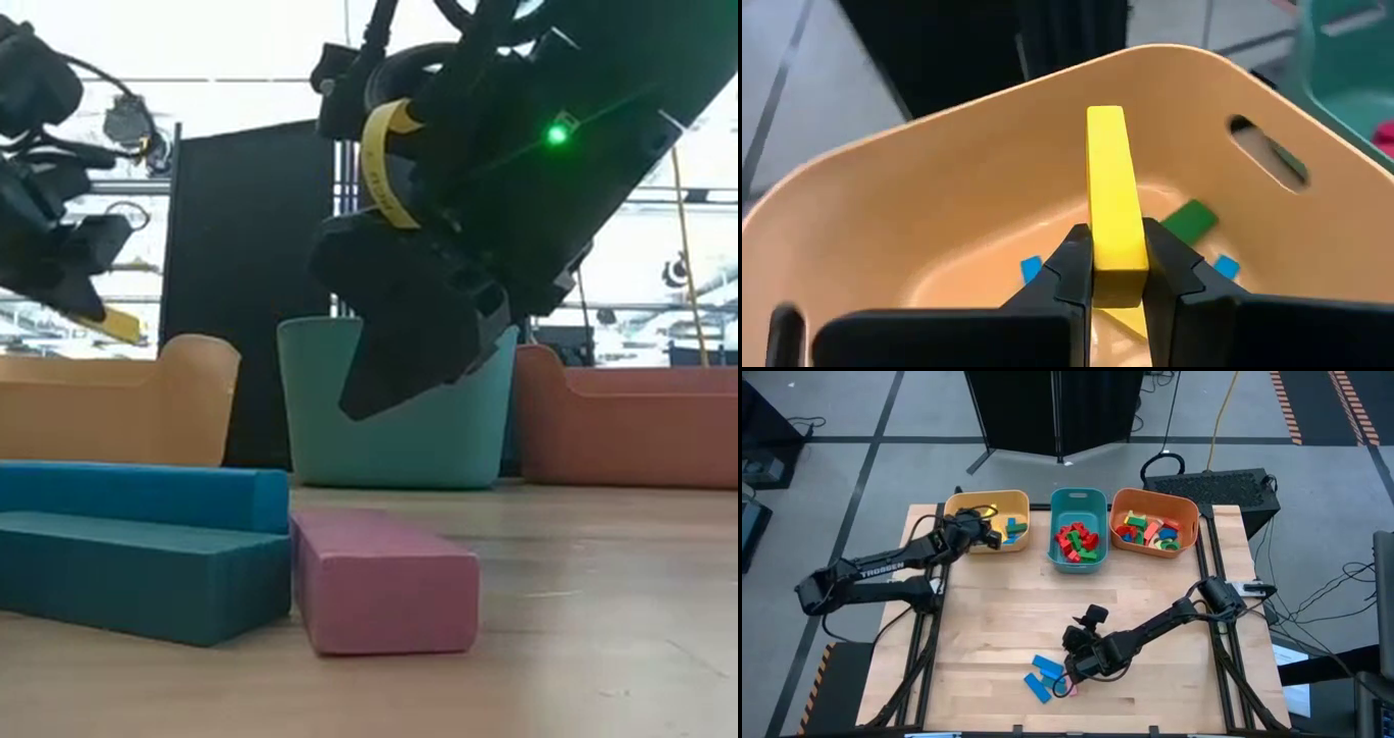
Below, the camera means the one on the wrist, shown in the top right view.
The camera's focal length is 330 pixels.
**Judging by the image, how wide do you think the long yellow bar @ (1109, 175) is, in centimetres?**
1.5 centimetres.

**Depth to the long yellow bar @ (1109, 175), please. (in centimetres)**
10.9 centimetres.

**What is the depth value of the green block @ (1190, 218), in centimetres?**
24.4 centimetres.

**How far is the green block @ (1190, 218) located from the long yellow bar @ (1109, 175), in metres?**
0.158 metres.

